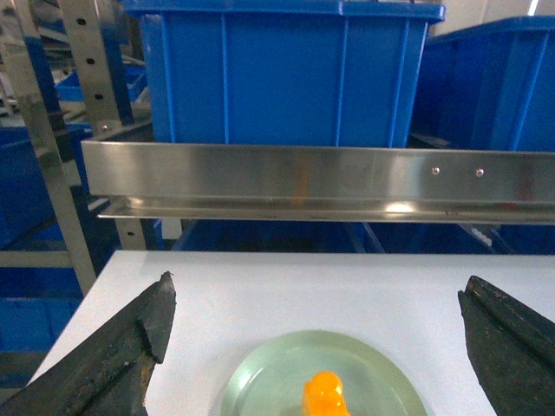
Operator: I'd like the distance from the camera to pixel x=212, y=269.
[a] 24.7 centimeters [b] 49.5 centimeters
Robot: b
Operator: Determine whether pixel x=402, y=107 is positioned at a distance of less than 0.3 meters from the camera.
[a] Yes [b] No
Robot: b
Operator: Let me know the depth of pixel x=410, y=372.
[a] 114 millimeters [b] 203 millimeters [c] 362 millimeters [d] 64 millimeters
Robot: c
